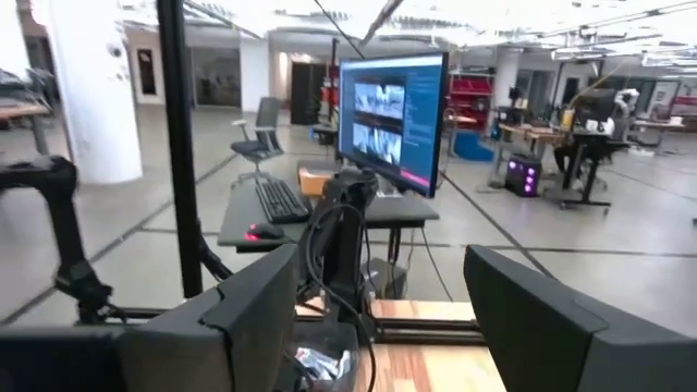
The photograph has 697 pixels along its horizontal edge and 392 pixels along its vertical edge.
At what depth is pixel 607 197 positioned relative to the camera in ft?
16.614

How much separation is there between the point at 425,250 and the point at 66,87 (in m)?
3.876

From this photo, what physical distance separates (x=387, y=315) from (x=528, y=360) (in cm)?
91.8

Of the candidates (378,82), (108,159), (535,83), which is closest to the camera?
(378,82)

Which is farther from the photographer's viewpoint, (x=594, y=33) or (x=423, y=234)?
(x=594, y=33)

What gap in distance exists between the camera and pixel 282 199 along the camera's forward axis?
1.485 meters

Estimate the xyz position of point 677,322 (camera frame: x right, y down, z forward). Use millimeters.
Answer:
(2274, 866, 2438)

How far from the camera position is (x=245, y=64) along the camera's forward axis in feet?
17.916

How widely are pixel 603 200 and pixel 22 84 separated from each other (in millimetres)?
7257

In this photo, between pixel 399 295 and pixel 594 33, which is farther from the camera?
pixel 594 33

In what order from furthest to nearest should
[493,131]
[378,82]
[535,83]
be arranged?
[493,131] → [535,83] → [378,82]

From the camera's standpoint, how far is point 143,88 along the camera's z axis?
5.622m

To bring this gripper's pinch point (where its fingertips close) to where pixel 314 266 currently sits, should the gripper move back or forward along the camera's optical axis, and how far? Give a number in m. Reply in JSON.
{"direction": "forward", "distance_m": 0.500}

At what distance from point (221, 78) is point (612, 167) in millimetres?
7042

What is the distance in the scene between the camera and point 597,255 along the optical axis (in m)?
3.345

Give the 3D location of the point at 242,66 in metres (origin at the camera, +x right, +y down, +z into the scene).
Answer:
(-1.653, -2.022, 5.467)

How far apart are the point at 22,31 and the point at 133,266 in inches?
164.79

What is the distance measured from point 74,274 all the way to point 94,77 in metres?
3.744

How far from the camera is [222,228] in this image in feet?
4.061

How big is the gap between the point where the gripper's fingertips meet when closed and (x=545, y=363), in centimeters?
5.1

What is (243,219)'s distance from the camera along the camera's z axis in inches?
51.91

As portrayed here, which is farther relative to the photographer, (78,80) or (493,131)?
(493,131)

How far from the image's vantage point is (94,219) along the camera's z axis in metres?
3.219

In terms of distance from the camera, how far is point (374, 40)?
5.344 metres

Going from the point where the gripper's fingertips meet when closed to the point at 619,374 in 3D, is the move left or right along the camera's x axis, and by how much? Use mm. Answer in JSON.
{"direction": "right", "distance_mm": 30}

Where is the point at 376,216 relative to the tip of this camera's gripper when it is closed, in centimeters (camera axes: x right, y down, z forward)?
(8.8, 4.9, 119.2)

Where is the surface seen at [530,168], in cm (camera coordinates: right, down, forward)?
(253.8, -41.3, 493.5)
